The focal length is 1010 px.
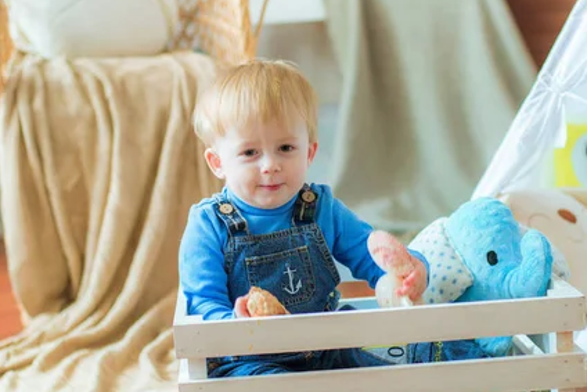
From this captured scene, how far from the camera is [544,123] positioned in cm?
171

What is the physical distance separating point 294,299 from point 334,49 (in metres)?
1.42

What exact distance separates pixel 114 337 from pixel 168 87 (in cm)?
51

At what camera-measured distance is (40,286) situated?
1944 millimetres

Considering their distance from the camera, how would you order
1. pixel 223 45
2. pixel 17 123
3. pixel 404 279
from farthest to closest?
pixel 223 45 > pixel 17 123 > pixel 404 279

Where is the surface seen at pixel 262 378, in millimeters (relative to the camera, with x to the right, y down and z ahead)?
(-38, 224, 1240)

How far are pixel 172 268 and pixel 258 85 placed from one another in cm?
75

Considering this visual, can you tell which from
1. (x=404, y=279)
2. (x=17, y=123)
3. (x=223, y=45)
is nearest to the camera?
(x=404, y=279)

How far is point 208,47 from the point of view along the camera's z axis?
2436 mm

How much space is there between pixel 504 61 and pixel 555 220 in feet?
3.09

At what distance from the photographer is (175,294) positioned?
193 centimetres

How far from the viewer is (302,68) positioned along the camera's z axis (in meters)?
2.82

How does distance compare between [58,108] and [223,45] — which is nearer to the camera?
[58,108]

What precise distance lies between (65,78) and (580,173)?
102 centimetres

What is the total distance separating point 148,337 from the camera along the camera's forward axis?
1841 millimetres

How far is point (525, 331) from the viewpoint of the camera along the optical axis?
49.4 inches

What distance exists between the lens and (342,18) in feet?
8.70

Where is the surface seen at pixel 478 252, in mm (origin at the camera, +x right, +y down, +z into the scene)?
(271, 83, 1481)

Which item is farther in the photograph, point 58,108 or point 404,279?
point 58,108

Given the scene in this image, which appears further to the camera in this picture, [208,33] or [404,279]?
[208,33]

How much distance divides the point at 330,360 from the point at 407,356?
0.35ft

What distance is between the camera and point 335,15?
8.70 feet

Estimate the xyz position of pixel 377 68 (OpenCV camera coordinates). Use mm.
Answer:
(221, -337, 2680)
